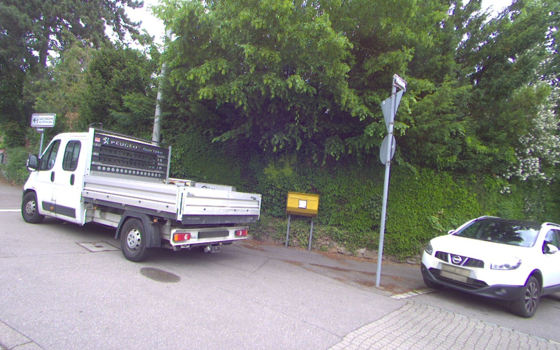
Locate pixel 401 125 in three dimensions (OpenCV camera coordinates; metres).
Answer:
(2.51, -0.97, 6.79)

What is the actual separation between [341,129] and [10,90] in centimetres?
1647

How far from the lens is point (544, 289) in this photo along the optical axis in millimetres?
5705

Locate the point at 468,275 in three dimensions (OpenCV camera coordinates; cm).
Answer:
(321, 165, 551)

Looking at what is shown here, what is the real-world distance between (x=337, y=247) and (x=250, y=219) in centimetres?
374

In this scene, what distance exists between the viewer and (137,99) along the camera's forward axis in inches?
394

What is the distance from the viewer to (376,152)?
8460 millimetres

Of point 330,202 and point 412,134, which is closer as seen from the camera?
point 412,134

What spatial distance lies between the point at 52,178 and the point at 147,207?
3377 mm

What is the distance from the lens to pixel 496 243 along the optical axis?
238 inches

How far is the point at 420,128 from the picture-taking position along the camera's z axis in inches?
295

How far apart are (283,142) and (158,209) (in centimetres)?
398

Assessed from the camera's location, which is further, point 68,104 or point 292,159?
point 68,104

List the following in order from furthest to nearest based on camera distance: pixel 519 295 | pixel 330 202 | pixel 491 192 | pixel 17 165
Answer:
1. pixel 17 165
2. pixel 491 192
3. pixel 330 202
4. pixel 519 295

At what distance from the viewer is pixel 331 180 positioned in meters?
8.95

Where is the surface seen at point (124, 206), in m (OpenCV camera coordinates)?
(-2.69, 0.52, 5.47)

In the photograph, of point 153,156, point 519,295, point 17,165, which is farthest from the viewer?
point 17,165

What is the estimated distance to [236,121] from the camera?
8.53 m

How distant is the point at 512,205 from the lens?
10.2 meters

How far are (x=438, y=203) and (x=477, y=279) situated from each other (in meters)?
3.98

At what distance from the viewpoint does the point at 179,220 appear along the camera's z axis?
474 centimetres

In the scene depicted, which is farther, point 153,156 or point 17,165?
point 17,165

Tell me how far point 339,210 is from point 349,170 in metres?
1.10
